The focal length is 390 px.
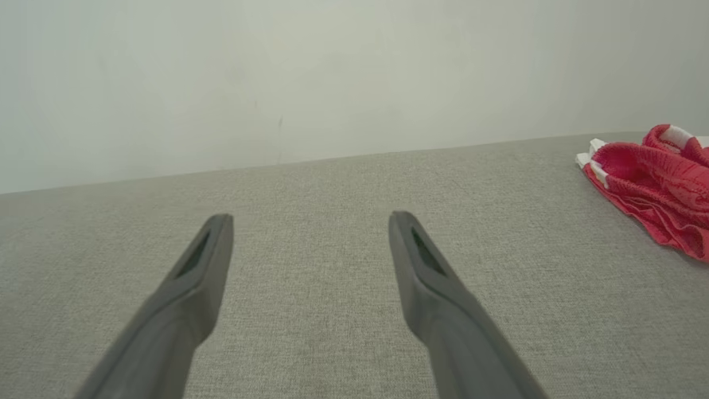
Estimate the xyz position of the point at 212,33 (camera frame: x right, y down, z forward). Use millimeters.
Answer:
(-211, -247, 569)

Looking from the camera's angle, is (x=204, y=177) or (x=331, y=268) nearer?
(x=331, y=268)

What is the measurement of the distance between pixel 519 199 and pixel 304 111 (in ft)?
1.251

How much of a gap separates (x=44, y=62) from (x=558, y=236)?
0.766m

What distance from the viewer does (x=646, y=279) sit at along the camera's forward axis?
24.4 centimetres

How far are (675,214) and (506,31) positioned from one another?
1.212 feet

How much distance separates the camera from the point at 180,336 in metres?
0.074

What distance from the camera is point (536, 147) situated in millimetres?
429

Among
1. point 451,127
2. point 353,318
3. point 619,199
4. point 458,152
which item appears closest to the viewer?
point 353,318

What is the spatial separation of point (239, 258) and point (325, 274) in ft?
0.241

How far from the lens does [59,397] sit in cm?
20.4

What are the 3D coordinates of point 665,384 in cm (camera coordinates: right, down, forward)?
(14.9, 8.8, 18.7)

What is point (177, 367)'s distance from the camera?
71 millimetres

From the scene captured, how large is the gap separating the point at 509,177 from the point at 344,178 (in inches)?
6.14

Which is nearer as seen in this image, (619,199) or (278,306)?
(278,306)

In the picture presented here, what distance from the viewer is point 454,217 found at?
0.318m

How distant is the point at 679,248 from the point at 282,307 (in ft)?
0.855

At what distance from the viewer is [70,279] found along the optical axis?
0.291 metres

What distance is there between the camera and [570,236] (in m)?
0.285

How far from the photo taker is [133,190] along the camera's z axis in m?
0.441

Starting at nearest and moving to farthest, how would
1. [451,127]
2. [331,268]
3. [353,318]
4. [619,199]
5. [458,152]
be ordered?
[353,318] < [331,268] < [619,199] < [458,152] < [451,127]

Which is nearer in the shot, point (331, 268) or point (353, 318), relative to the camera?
point (353, 318)

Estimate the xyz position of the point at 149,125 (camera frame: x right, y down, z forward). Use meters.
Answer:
(-0.348, -0.126, 0.637)
